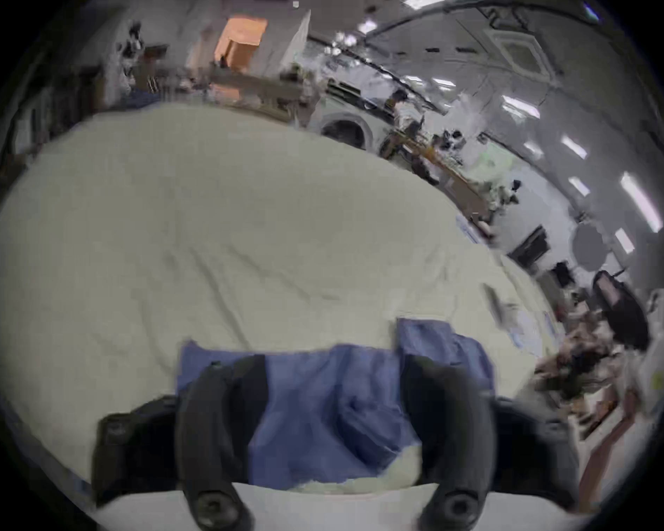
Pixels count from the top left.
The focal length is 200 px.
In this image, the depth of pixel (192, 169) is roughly 31.9 centimetres.
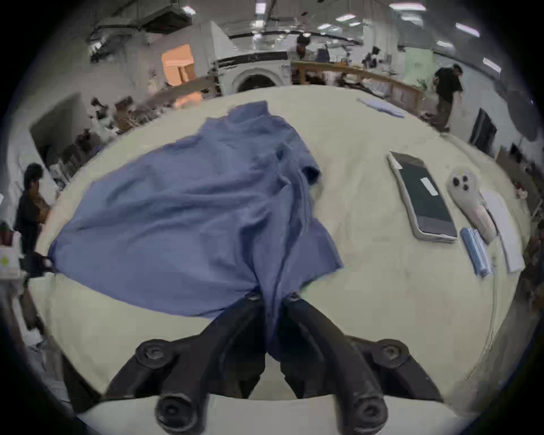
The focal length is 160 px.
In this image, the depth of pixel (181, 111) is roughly 62.8 centimetres.
